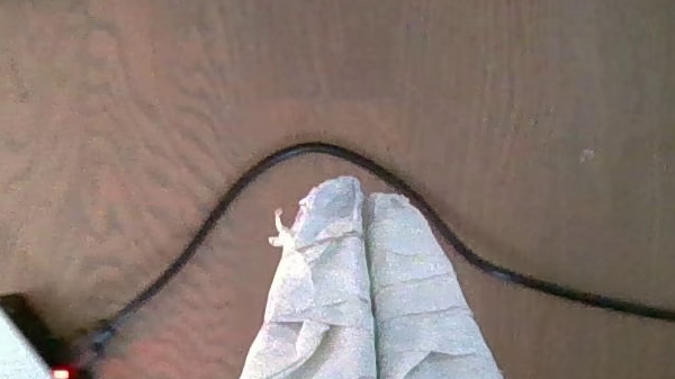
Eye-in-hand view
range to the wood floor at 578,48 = 60.7 centimetres
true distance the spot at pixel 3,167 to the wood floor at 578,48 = 48.5 centimetres
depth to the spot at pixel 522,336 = 58.3 centimetres
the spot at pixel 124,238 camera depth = 59.7 centimetres
